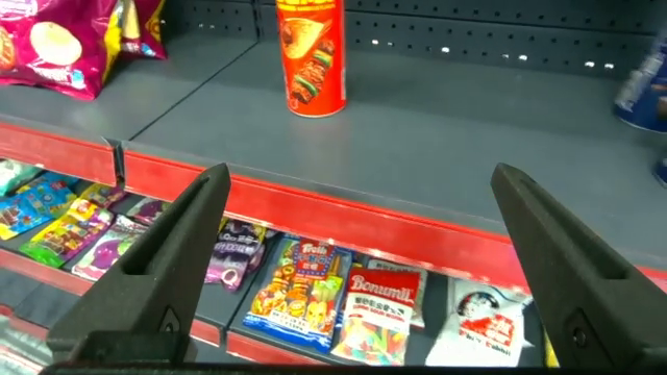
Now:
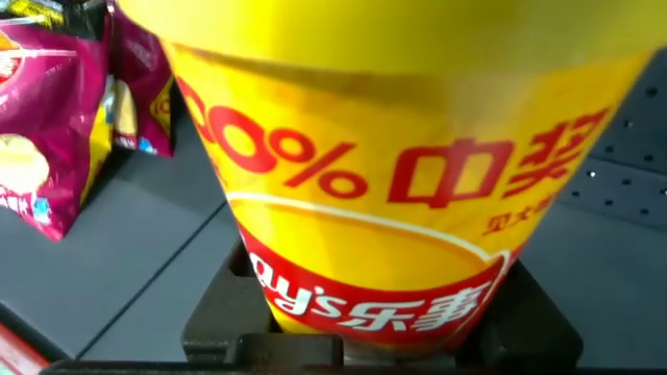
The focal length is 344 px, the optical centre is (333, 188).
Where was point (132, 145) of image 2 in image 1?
[136, 48]
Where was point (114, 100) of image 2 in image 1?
[123, 9]
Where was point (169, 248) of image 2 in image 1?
[178, 96]
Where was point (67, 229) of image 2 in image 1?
[96, 95]
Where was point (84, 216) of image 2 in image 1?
[107, 89]
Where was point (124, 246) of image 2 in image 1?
[144, 98]
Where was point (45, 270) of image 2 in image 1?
[88, 111]
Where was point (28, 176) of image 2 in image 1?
[66, 53]
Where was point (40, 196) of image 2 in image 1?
[76, 68]
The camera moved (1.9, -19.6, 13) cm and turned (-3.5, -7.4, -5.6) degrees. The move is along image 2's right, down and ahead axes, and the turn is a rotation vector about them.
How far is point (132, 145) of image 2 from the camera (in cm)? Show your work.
Same point in image 1: (136, 48)
Lens distortion: small
Corrected for the turn = (136, 48) rotated by (3.5, 7.4, 5.6) degrees = (201, 16)
Shift in y = 16 - 145 = -129 px
Pixels from centre = 16 - 188 = -172 px
Depth = (focal length * move down - pixels from centre * move ahead) / shift = (344 * (-19.6) - (-172) * 13) / (-129) = (-6742.4 - (-2236)) / (-129) = -4506.4 / (-129) = 34.9 cm
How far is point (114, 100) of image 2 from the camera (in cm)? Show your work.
Same point in image 1: (123, 9)
Lens distortion: small
Corrected for the turn = (123, 9) rotated by (3.5, 7.4, 5.6) degrees = (192, -23)
Shift in y = -23 - 100 = -123 px
Pixels from centre = -23 - 188 = -211 px
Depth = (focal length * move down - pixels from centre * move ahead) / shift = (344 * (-19.6) - (-211) * 13) / (-123) = (-6742.4 - (-2743)) / (-123) = -3999.4 / (-123) = 32.5 cm
